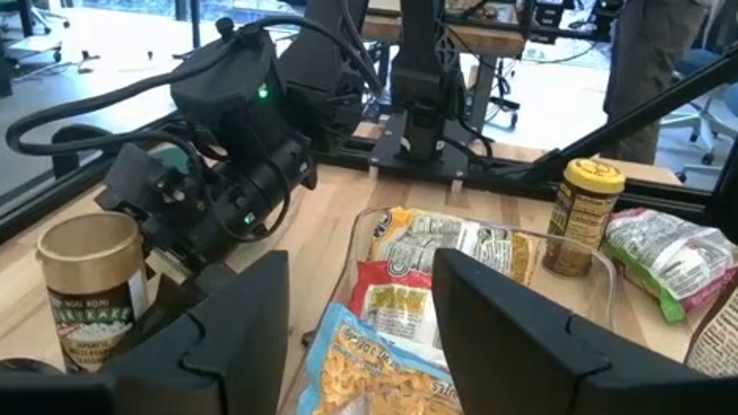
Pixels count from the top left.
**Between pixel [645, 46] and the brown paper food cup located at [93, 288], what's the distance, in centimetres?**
186.1 cm.

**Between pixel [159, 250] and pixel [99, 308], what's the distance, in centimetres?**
4.9 cm.

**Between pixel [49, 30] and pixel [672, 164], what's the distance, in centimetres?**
487.6 cm.

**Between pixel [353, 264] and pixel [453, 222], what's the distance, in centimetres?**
7.6 cm.

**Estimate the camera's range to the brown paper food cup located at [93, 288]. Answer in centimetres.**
28.0 cm.

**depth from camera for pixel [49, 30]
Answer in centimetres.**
420.7 cm.

